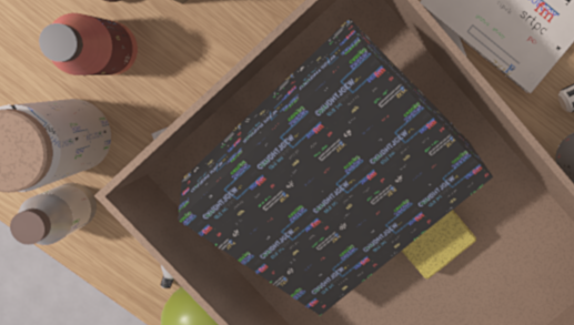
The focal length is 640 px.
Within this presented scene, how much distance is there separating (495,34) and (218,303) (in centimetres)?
35.6

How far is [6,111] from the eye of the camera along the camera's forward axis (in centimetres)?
51.8

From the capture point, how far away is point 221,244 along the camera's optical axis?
538 millimetres

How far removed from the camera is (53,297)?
1508mm

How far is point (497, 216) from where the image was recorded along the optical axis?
63.3 cm

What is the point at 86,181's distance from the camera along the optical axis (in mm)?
668

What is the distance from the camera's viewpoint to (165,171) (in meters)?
0.656

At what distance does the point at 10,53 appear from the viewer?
65.6 centimetres

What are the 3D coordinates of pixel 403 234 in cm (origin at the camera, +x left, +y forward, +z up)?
(-10.1, 55.1, -6.3)

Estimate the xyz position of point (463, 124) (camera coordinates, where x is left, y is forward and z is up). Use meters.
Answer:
(-0.174, 0.624, 0.037)

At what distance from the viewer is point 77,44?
53.0 centimetres

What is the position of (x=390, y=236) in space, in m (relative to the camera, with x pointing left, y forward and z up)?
(-0.089, 0.551, -0.064)

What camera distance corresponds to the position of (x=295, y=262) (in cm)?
55.5
